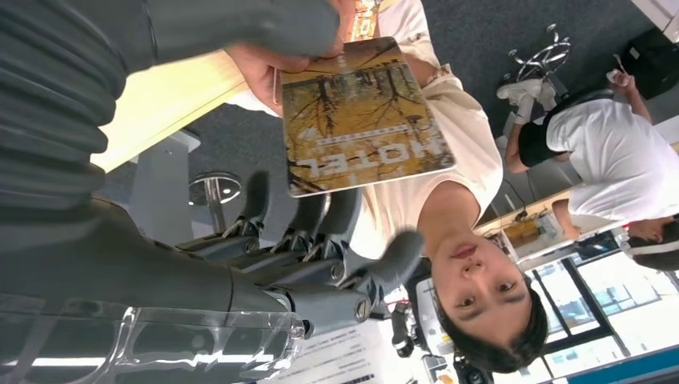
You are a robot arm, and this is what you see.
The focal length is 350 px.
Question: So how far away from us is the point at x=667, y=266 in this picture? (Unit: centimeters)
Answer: The depth is 152.9 cm.

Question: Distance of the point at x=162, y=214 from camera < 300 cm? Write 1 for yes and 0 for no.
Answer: 1

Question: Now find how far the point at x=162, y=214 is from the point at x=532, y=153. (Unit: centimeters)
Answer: About 201.6 cm, straight-line.

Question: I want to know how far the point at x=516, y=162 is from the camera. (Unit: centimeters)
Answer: 214.9 cm.

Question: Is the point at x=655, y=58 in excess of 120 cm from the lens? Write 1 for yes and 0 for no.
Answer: 1

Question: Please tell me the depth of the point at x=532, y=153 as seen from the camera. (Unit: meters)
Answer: Maybe 2.040 m.

